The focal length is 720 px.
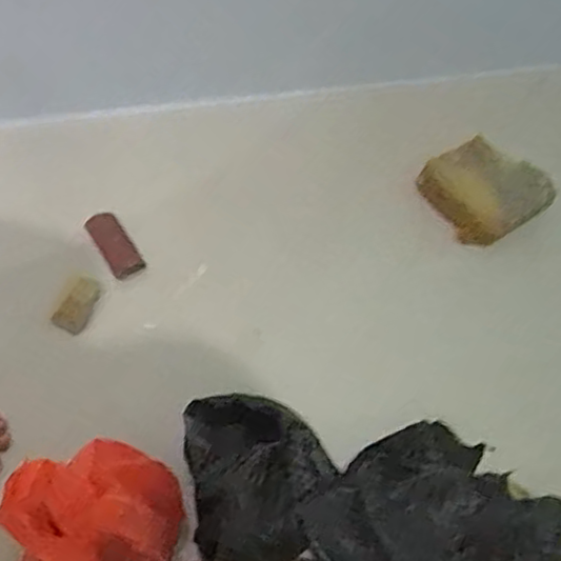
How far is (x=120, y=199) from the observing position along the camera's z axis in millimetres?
1046

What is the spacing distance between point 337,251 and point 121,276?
0.322 meters

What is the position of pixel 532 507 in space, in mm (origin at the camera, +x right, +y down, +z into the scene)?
(259, 234, 732)

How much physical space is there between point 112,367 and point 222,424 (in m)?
0.335

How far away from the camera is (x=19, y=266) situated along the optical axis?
1060mm

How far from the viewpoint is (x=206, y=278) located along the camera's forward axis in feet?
3.356

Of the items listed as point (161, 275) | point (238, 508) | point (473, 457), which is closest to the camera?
point (238, 508)

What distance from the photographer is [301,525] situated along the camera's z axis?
2.205ft

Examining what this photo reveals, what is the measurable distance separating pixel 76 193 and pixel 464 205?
0.574 m

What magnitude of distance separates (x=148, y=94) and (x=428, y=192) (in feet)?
1.447

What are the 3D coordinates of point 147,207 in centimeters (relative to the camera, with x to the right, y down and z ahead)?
(-19.1, -10.4, 103.8)

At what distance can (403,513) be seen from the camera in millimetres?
692

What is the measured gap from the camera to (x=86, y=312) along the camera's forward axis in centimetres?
94.7

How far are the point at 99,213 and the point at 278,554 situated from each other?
0.570 m

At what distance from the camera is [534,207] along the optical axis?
3.446ft

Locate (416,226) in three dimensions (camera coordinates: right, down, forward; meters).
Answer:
(0.203, -0.080, 1.079)

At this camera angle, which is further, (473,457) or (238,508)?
(473,457)

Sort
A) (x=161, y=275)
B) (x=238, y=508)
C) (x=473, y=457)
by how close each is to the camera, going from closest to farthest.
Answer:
1. (x=238, y=508)
2. (x=473, y=457)
3. (x=161, y=275)

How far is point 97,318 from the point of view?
3.340 ft

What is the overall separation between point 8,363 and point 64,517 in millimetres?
469

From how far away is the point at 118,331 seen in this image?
100.4 centimetres

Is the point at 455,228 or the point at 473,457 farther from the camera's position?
the point at 455,228

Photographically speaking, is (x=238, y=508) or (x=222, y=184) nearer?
(x=238, y=508)
